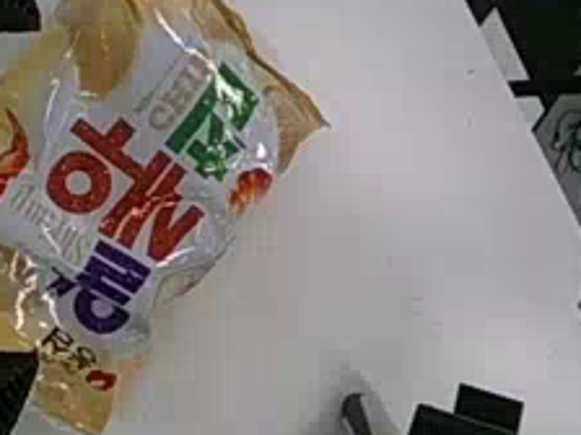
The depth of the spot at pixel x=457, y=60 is 50cm.
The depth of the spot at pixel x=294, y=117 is 33cm.
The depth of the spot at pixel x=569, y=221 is 63cm.
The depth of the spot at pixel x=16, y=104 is 23cm.
